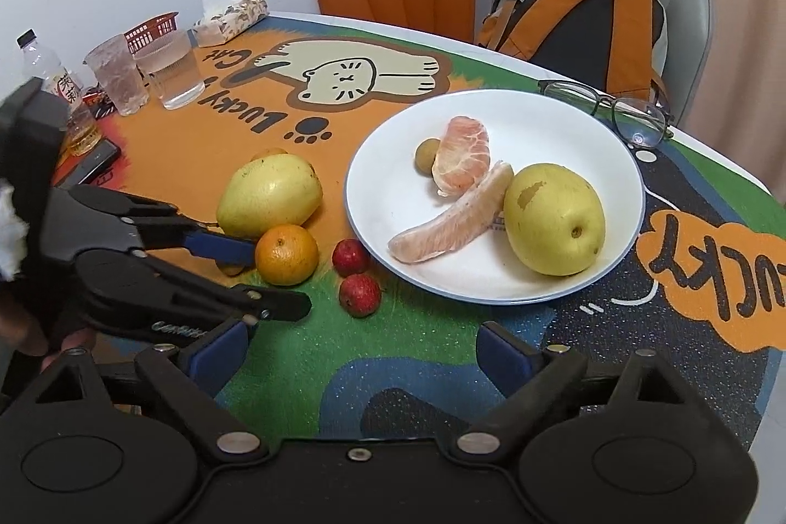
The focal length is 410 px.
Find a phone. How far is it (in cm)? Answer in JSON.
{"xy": [93, 160], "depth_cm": 48.3}
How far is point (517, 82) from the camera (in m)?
0.40
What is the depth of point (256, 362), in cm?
24.5
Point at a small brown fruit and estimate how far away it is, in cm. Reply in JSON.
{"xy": [426, 151], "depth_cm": 30.2}
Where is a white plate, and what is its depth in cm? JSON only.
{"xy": [577, 123], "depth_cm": 27.9}
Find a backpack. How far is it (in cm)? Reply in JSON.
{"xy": [584, 24], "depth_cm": 52.3}
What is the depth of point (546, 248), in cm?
19.9
